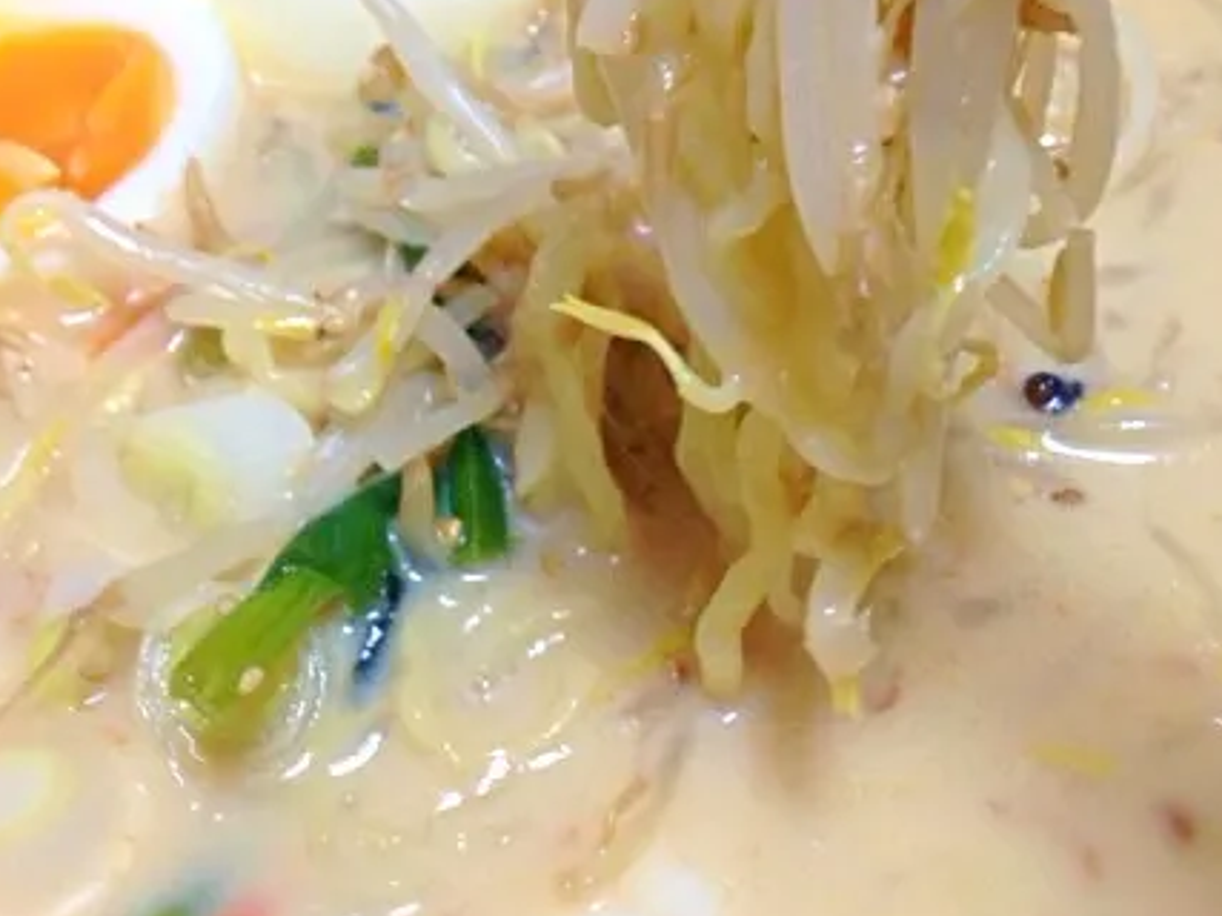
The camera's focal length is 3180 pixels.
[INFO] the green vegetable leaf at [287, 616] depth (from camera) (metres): 0.313
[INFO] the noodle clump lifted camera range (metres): 0.281
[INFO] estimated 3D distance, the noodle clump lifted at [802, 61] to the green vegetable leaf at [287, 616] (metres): 0.078
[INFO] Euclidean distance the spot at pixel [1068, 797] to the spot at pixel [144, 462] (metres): 0.103
